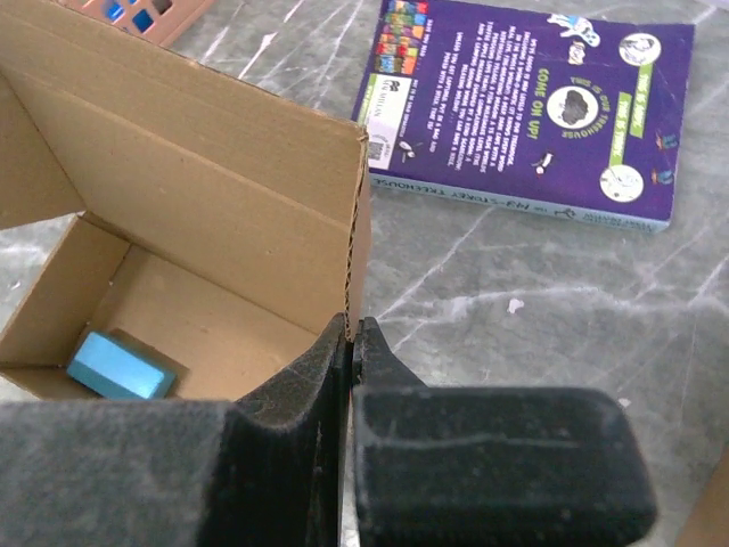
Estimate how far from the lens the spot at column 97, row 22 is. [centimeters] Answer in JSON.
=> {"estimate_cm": 14.7}
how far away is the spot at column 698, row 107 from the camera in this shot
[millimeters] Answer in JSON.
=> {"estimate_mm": 283}
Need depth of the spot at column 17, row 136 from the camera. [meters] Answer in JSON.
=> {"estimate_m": 0.198}
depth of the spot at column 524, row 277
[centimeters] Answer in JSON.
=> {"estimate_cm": 26.7}
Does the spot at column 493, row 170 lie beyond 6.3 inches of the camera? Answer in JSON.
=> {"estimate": true}
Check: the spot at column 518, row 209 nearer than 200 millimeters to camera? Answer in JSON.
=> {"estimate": false}
